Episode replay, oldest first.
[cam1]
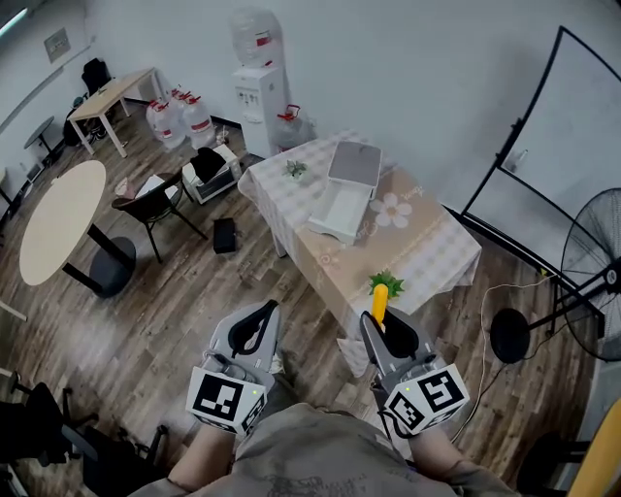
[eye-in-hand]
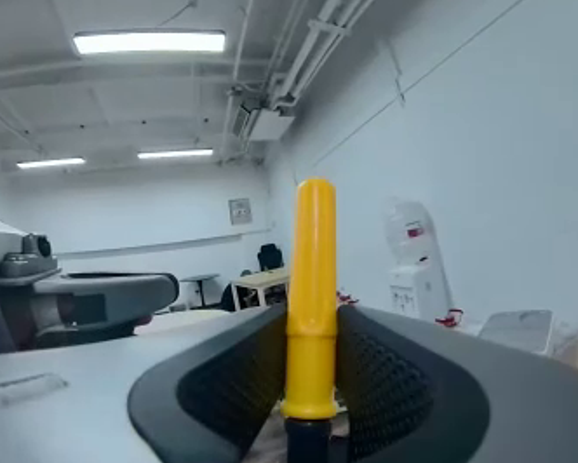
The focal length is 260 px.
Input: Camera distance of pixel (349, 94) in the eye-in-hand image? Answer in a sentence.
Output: The camera is 227 cm from pixel (349, 94) in the eye-in-hand image.
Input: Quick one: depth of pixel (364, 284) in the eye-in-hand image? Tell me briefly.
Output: Estimated at 262 cm.
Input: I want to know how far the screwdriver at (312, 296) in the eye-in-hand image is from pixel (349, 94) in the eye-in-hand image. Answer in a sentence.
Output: My estimate is 261 cm.
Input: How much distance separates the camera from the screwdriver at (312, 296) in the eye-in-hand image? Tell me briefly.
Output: Estimated at 10 cm.
